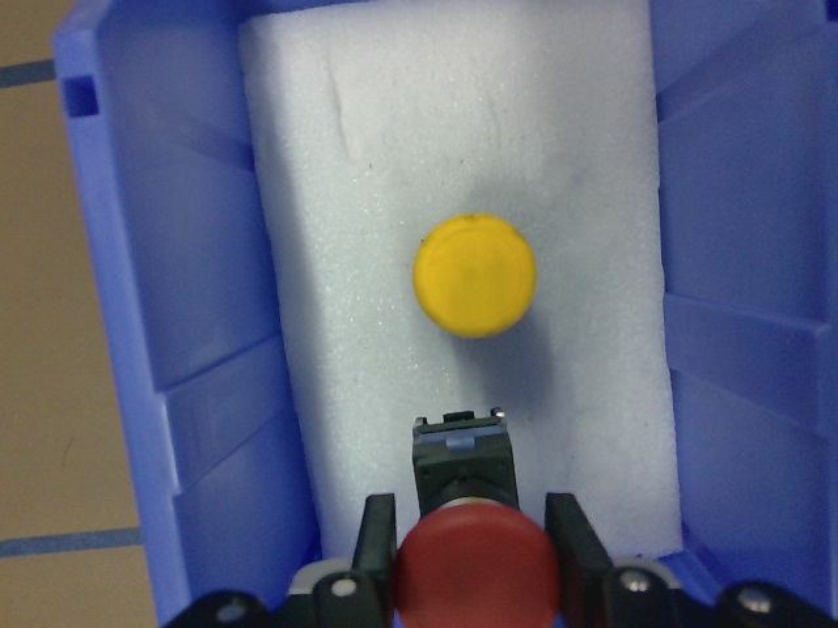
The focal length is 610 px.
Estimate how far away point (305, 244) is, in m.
0.267
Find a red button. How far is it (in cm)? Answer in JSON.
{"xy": [475, 565], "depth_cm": 13.3}
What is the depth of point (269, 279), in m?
0.265
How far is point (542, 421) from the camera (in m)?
0.272
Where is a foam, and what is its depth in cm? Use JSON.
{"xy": [402, 117], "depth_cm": 26.0}
